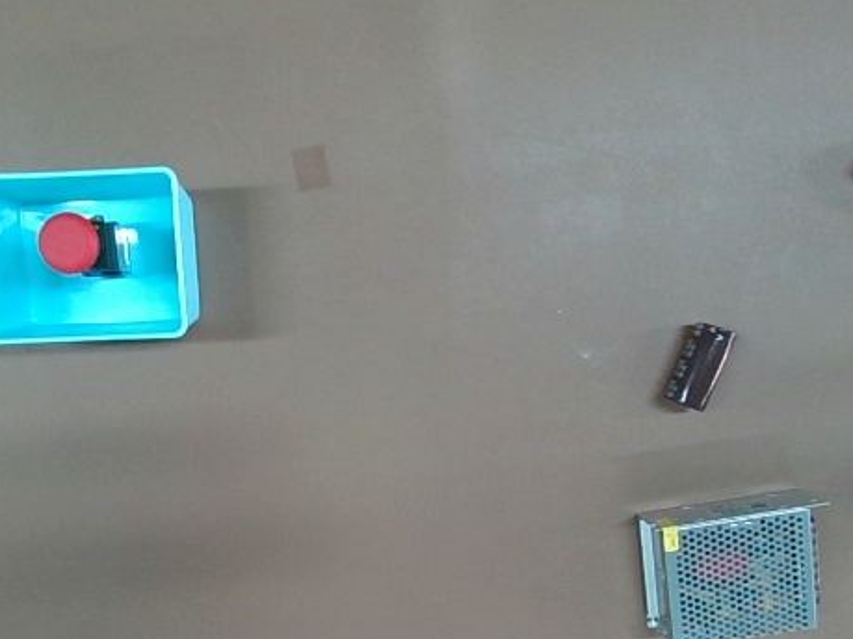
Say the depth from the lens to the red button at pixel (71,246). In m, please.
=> 0.456 metres
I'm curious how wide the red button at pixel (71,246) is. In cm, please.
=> 3.7 centimetres
